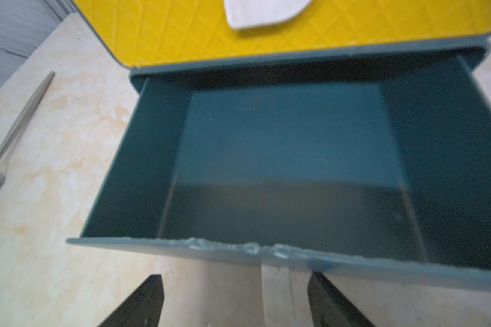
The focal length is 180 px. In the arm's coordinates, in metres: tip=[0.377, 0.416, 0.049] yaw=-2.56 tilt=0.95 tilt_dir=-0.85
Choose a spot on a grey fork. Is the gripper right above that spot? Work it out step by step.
Grey fork: at (30, 108)
Spot straight below the gripper: (247, 277)
Offset right in the picture ≈ -0.297 m
Offset up in the picture ≈ 0.188 m
Picture right, in the arm's axes = (cos(yaw), sin(yaw)) = (cos(-2.56), sin(-2.56)) = (-0.836, -0.549)
Picture up, in the arm's axes = (-sin(yaw), cos(yaw)) = (0.549, -0.836)
Move = offset right × picture right + offset up × picture up = -0.297 × (-0.836, -0.549) + 0.188 × (0.549, -0.836) = (0.352, 0.006) m
Target = tip + move = (0.377, 0.416) + (0.352, 0.006) = (0.729, 0.422) m
Length of the move = √(0.352² + 0.006²) = 0.352 m
Lined up (within 0.02 m)? 0.352 ≥ 0.02, so no
